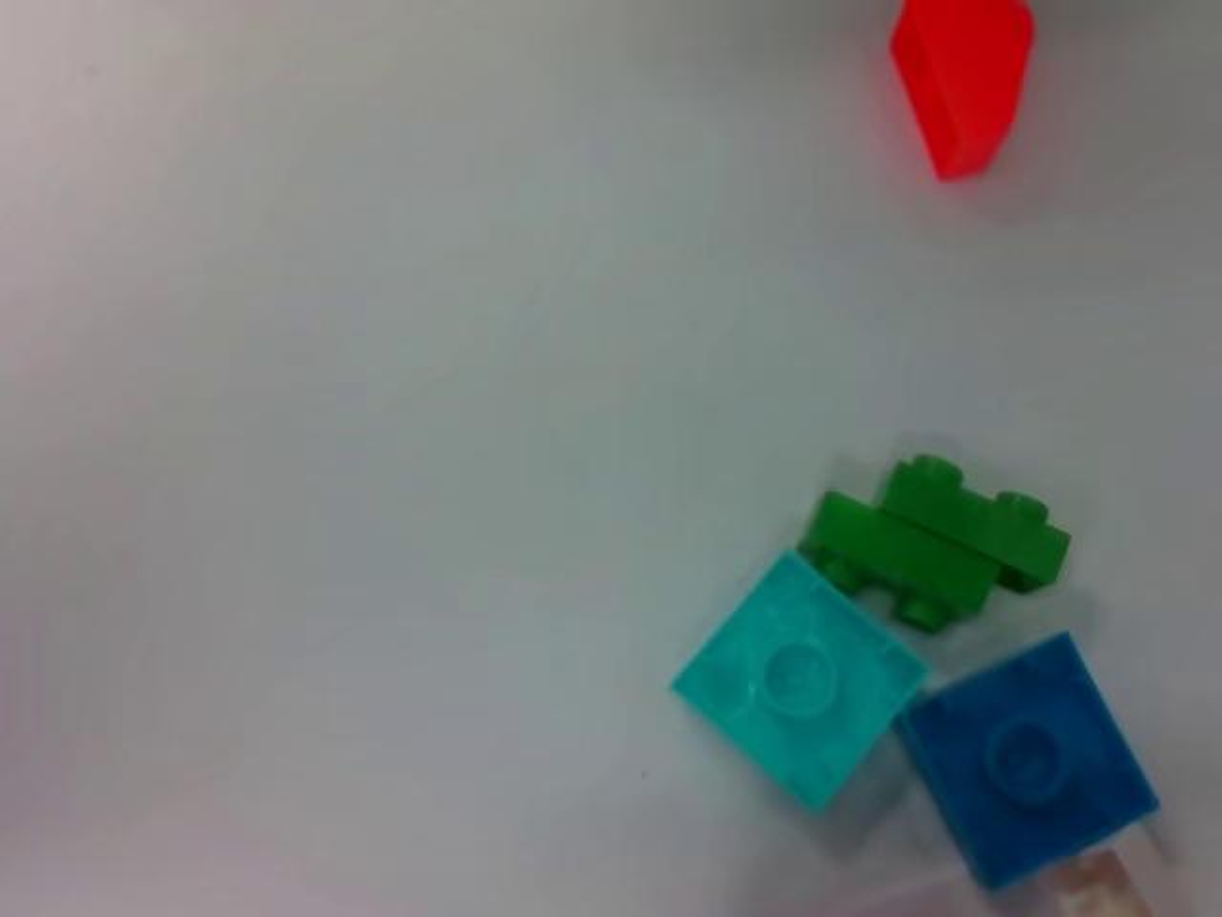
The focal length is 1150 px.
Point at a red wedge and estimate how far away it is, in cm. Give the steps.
Location: (961, 77)
Edge pixels: (905, 90), (1022, 90)
Apparent size = 1022 - 905 = 117 px
True size ≈ 2.2 cm
Distance from the camera = focal length * true size / apparent size = 1150 * 2.2 / 117 = 21.6 cm
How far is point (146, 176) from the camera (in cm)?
22.6
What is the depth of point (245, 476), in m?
0.212
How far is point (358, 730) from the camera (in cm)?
20.1
